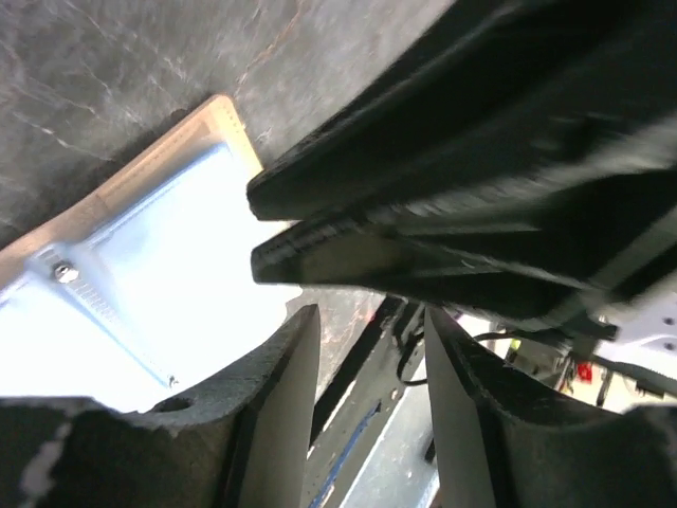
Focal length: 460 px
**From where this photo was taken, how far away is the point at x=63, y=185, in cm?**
around 13.9 cm

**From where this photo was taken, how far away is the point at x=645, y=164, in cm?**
around 6.9 cm

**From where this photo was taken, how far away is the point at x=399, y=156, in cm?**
around 11.3 cm

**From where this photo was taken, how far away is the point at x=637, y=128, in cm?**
around 6.4 cm

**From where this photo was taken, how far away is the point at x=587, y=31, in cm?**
around 8.8 cm

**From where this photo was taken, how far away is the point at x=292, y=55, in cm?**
around 19.2 cm

